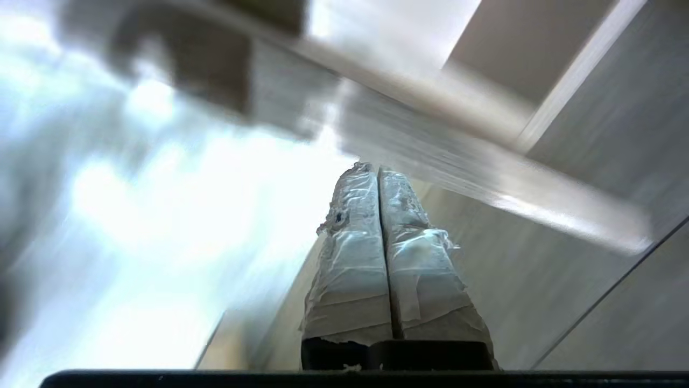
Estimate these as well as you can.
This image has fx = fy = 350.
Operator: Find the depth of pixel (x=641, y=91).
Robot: approx. 25.5 cm
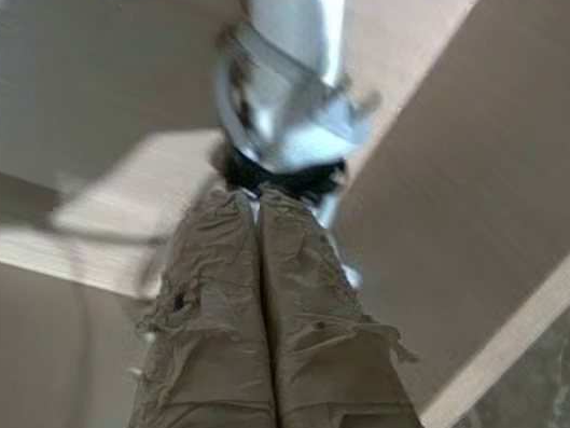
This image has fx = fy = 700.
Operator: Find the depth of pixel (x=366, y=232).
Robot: approx. 30.7 cm
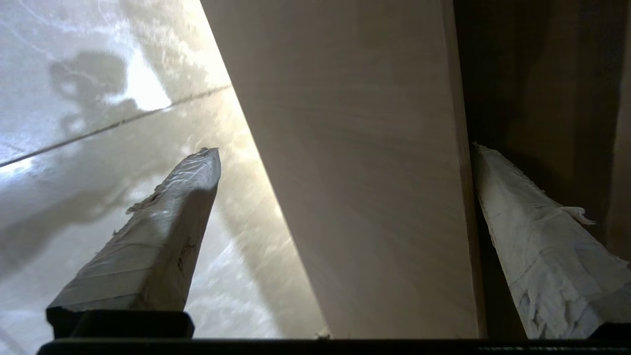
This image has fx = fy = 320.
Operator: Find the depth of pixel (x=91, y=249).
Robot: approx. 35.6 cm
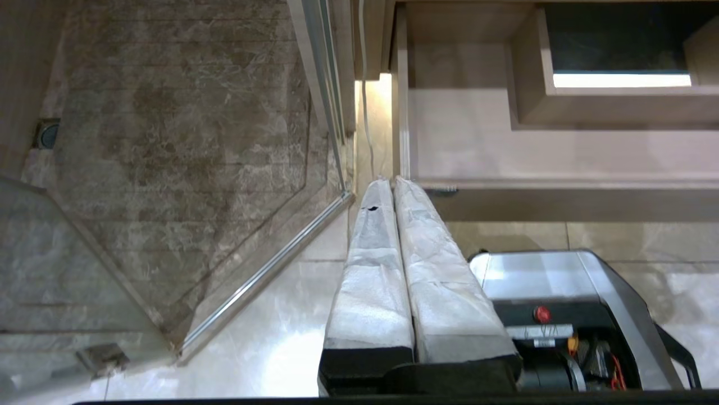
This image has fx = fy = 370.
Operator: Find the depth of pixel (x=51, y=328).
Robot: approx. 78.2 cm
